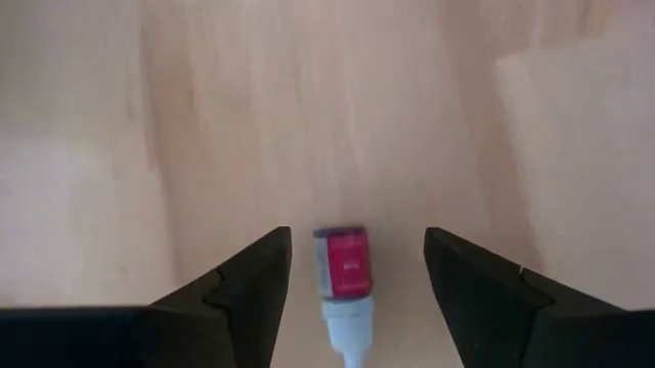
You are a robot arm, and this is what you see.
the pink label at (343, 271) offset from fingertips = left: 0.6 cm / down: 1.1 cm / forward: 0.1 cm
